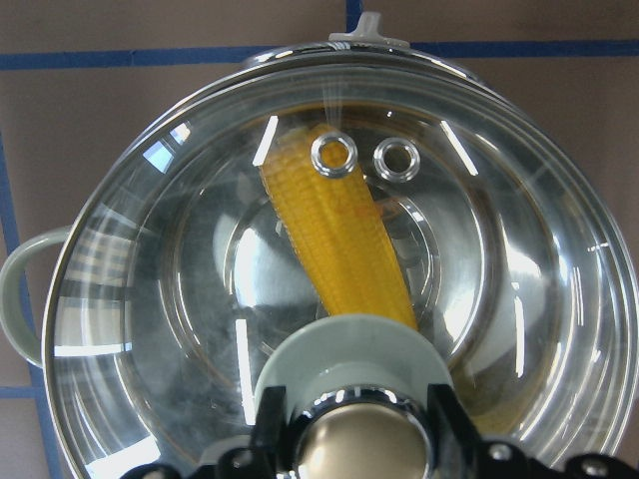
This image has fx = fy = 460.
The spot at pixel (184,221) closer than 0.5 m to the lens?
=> Yes.
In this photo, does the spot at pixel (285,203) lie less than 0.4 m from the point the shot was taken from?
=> Yes.
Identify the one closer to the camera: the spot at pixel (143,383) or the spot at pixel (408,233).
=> spot at pixel (143,383)
